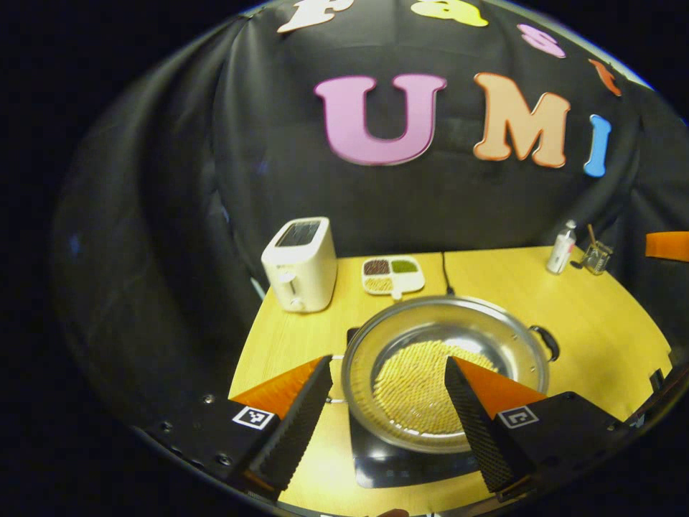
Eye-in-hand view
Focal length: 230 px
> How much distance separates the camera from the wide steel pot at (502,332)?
11 in
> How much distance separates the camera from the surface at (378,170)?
21 in
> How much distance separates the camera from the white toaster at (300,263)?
18 in
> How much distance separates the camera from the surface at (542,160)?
16 in
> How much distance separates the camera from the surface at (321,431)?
10 in
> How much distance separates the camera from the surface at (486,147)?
17 in
